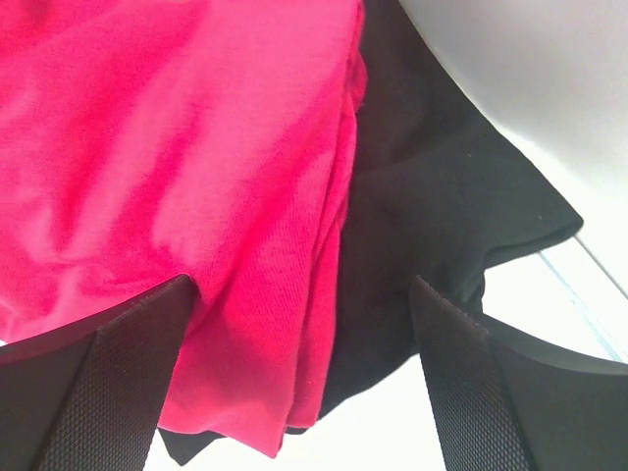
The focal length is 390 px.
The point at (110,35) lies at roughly 15.0 cm from the camera.
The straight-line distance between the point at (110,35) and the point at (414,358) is 20.3 cm.
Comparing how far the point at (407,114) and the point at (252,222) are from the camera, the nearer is the point at (252,222).
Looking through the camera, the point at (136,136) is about 15.2 cm away.
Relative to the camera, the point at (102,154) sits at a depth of 15.4 cm.
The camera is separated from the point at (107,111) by 15.4 cm.
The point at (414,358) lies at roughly 20.4 cm from the camera.
